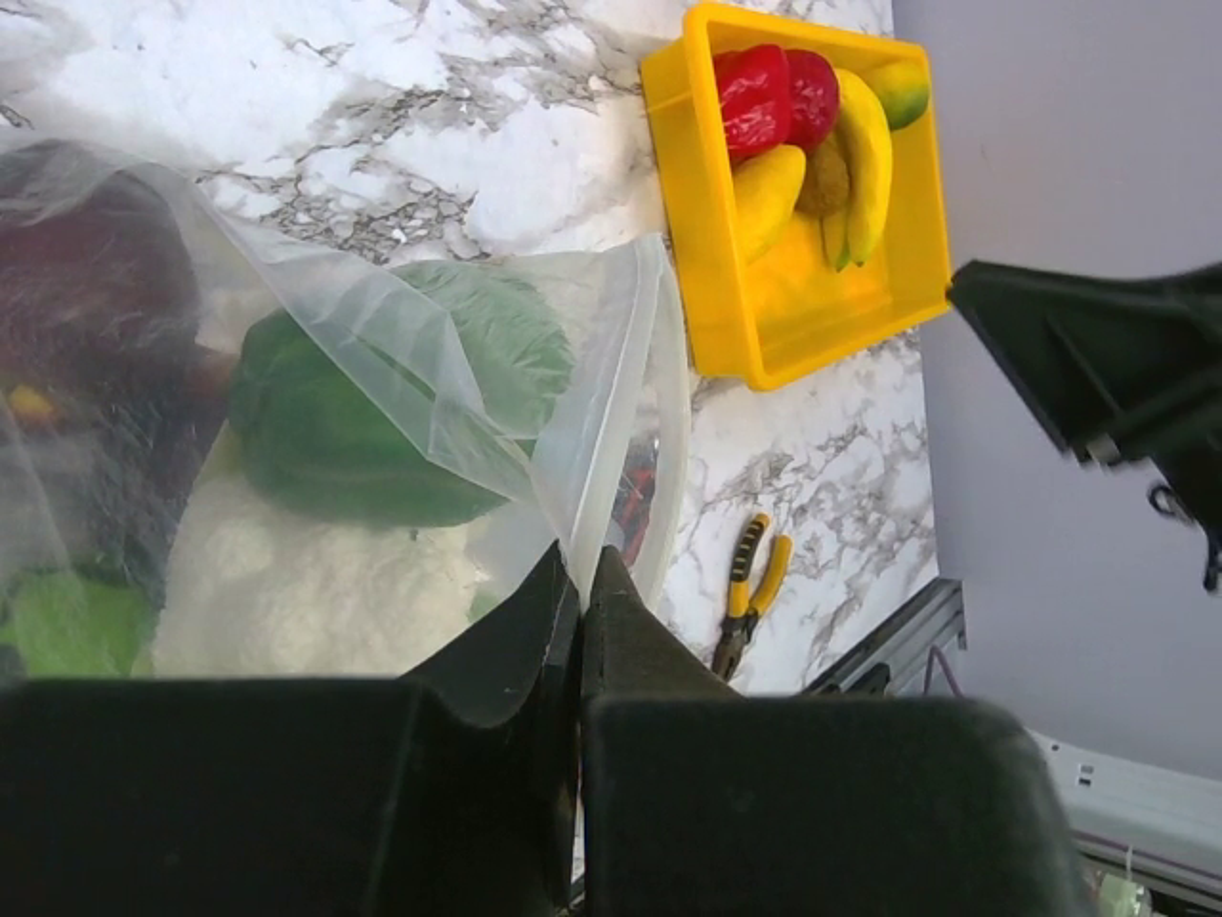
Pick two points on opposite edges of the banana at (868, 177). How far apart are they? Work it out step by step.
Actual size ≈ 13.2 cm
Endpoints: (859, 77), (874, 244)
Size in pixels = √((874 - 859)² + (244 - 77)²) = 168 px
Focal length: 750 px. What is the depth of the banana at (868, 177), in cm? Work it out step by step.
Depth = focal length · actual size / size in pixels = 750 · 13.2 / 168 = 58.9 cm
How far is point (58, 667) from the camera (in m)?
0.267
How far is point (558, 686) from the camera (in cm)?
8.2
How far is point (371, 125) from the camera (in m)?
0.366
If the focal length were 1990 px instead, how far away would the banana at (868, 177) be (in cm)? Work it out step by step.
Depth = focal length · actual size / size in pixels = 1990 · 13.2 / 168 = 156.4 cm
